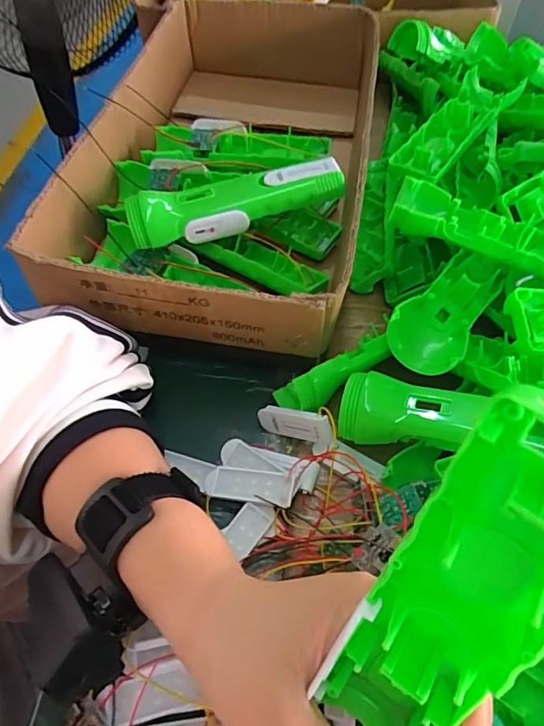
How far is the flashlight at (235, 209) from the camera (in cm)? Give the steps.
Opposite edges: (127, 225), (345, 185)
Actual size ≈ 16.9 cm
Apparent size = √((345 - 127)² + (225 - 185)²) = 222 px
Focal length ≈ 490 px
Distance from the camera = focal length × actual size / apparent size = 490 × 16.9 / 222 = 37.3 cm
